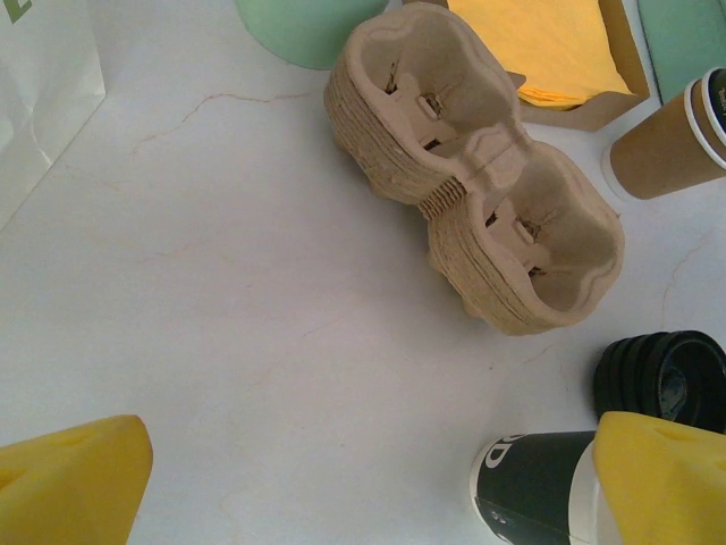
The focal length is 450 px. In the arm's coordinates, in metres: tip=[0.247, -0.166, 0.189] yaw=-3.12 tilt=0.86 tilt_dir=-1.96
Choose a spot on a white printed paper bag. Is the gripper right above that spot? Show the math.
White printed paper bag: at (51, 80)
Where the gripper would land: (238, 427)
Gap right in the picture: about -0.107 m
Gap up in the picture: about 0.154 m
Picture right, in the arm's axes = (cos(yaw), sin(yaw)) = (cos(-3.12), sin(-3.12)) = (-1.000, -0.022)
Picture up, in the arm's axes = (-sin(yaw), cos(yaw)) = (0.022, -1.000)
Move = gap right * picture right + gap up * picture up = -0.107 * (-1.000, -0.022) + 0.154 * (0.022, -1.000) = (0.110, -0.152) m
Goal = tip + move = (0.247, -0.166) + (0.110, -0.152) = (0.357, -0.318) m
Distance to move = sqrt(0.110^2 + (-0.152)^2) = 0.188 m
Lined up (within 0.02 m)? 0.188 >= 0.02, so no
